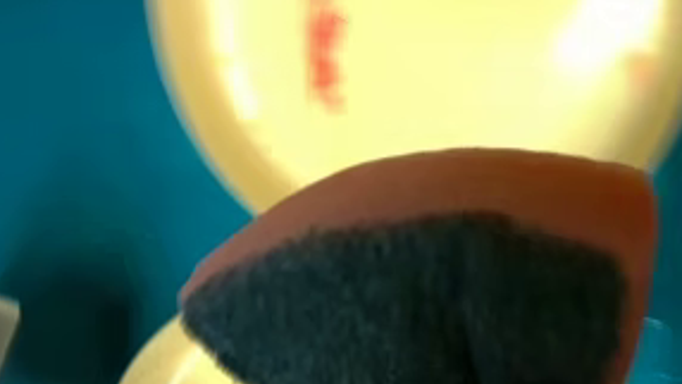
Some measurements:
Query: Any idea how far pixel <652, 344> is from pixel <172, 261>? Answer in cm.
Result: My estimate is 19.9 centimetres.
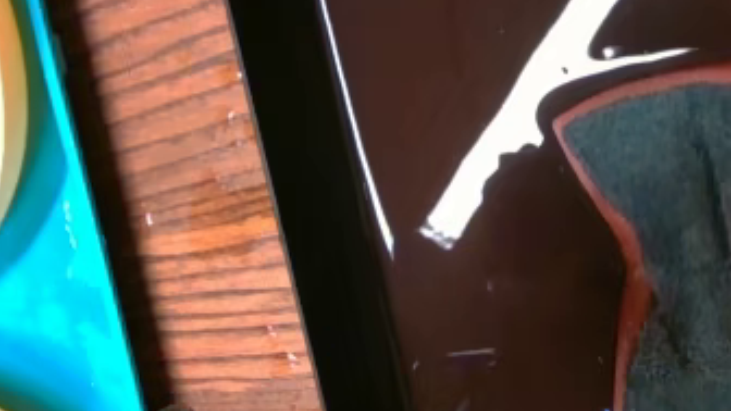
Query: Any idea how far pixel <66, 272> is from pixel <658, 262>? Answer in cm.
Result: My estimate is 19.3 centimetres.
